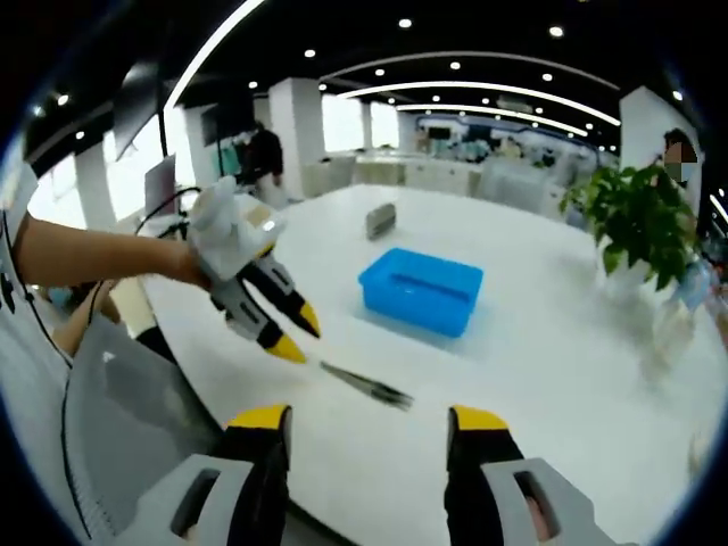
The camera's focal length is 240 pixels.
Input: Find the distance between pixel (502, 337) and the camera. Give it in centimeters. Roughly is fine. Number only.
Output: 31
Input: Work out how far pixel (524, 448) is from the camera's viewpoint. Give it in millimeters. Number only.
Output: 170
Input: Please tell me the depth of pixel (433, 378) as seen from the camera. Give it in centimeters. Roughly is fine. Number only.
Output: 27
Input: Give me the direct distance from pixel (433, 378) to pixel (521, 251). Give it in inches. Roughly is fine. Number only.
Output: 18
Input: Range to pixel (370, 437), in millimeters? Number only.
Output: 210
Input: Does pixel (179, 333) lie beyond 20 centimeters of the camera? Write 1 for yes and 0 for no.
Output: 1
